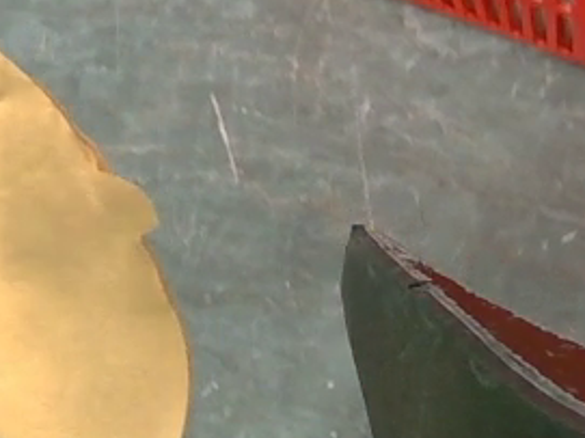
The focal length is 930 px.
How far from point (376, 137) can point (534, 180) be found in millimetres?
92

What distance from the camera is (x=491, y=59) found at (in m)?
0.574

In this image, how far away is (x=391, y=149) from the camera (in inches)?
22.25

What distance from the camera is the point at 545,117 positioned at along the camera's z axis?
0.551 m

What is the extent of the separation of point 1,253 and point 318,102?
0.408 meters

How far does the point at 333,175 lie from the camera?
56.6 centimetres

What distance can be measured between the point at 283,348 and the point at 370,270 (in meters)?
0.398

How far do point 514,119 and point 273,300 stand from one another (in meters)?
0.172

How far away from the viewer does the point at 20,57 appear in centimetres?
66.2

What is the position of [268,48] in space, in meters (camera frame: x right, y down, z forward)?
(-0.017, -0.113, 0.614)

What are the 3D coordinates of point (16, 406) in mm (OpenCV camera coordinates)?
(-67, 45, 221)

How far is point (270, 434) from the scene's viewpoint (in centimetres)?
51.2

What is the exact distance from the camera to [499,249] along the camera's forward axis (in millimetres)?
527

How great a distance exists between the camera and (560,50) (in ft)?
1.789

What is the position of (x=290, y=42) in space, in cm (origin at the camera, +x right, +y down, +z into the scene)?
(-0.3, -11.6, 61.1)

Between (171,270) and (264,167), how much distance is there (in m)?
0.085

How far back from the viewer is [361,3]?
61.2cm

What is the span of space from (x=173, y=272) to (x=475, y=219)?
0.176 m
